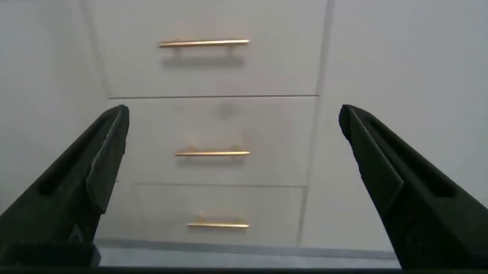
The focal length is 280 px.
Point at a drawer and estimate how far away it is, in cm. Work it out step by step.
Position in the image: (257, 3)
Edge pixels: (96, 35), (322, 29)
Size in the image = √((322 − 96)² + (35 − 29)²) = 226 px
Real size ≈ 37.1 cm
Distance = focal length × real size ÷ size in the image = 280 × 37.1 ÷ 226 = 46.0 cm
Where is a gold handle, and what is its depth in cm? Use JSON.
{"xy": [234, 42], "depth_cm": 45.0}
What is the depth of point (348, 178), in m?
0.589
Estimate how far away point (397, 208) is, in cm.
8.9
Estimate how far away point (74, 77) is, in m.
0.522
